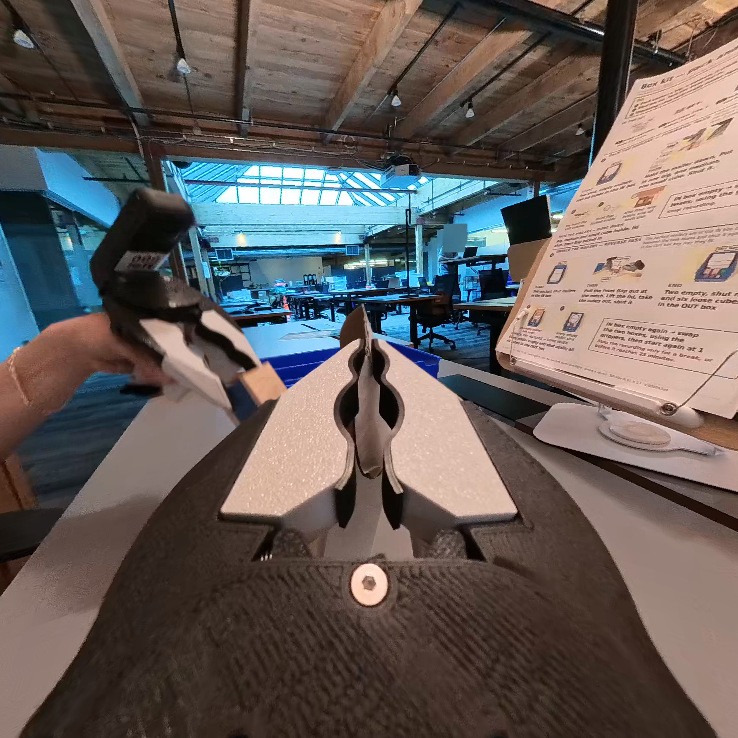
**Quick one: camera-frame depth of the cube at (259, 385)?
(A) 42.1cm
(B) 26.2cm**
(B)

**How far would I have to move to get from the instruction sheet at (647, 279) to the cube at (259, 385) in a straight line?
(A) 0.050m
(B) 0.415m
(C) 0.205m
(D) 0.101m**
(B)

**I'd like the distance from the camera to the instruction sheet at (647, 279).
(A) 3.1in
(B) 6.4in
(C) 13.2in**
(C)

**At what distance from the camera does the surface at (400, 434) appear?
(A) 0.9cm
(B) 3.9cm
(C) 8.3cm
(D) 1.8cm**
(C)

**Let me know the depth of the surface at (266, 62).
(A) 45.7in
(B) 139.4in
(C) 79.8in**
(B)

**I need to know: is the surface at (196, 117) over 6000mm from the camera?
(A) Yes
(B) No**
(B)

